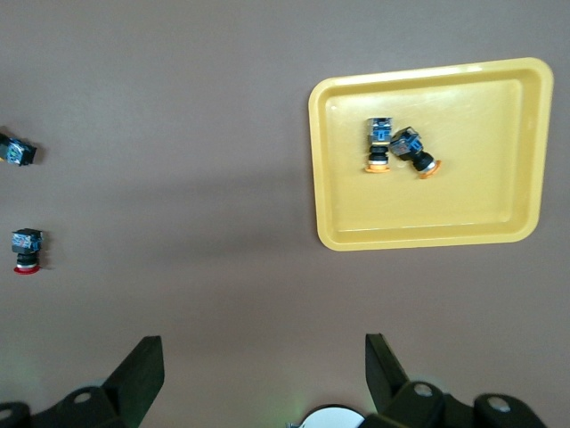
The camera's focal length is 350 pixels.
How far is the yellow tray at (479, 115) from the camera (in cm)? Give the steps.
Real span ≈ 33.4 cm
Edge pixels: (313, 164), (545, 147)
Span in the image = sqrt((545 - 313)^2 + (164 - 147)^2) = 233 px
Depth = focal length * real span / span in the image = 350 * 33.4 / 233 = 50.2 cm
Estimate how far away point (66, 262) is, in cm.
64.3
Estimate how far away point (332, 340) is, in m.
0.632
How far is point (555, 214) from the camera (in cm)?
53.4
